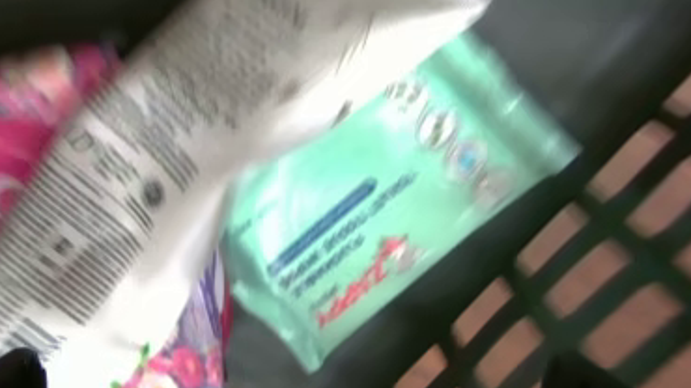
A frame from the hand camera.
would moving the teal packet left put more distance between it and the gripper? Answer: no
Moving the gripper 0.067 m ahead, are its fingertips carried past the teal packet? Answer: no
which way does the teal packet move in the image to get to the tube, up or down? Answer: up
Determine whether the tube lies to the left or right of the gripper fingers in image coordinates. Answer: right
